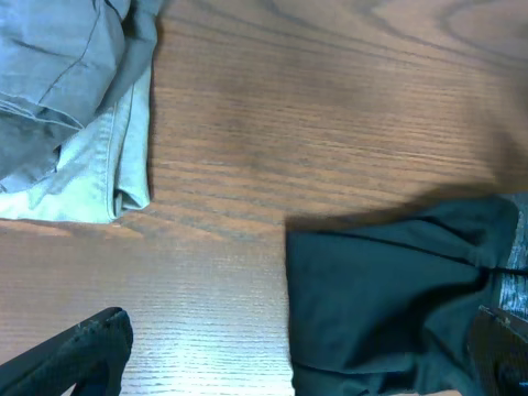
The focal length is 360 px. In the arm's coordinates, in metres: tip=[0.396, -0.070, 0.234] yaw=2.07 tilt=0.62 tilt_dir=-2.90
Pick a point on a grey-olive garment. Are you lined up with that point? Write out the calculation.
Grey-olive garment: pixel (48, 58)
Spot straight below the gripper: (252, 269)
Error right in the image ~ -0.150 m
Error up in the image ~ 0.148 m
Image right, in the arm's axes = (cos(yaw), sin(yaw)) = (cos(2.07), sin(2.07)) = (-0.479, 0.878)
Image up, in the arm's axes = (-sin(yaw), cos(yaw)) = (-0.878, -0.479)
Move = error right * image right + error up * image up = -0.150 * (-0.479, 0.878) + 0.148 * (-0.878, -0.479) = (-0.058, -0.203) m
Target = tip + move = (0.396, -0.070) + (-0.058, -0.203) = (0.338, -0.273) m
Distance to move = sqrt((-0.058)**2 + (-0.203)**2) = 0.211 m
Lined up (within 0.02 m)? 0.211 >= 0.02, so no
